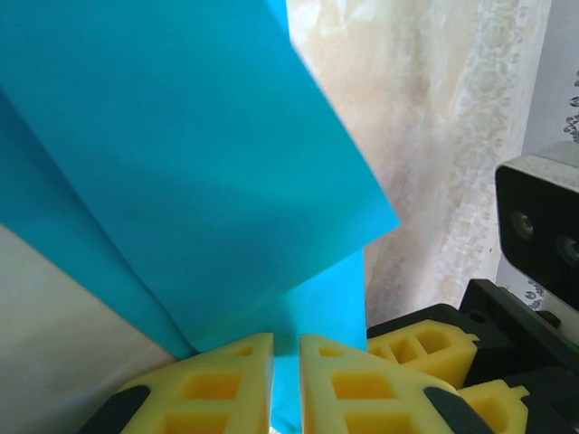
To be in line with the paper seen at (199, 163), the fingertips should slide 1.7 centimetres left.
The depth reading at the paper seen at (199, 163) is 6.7 centimetres.
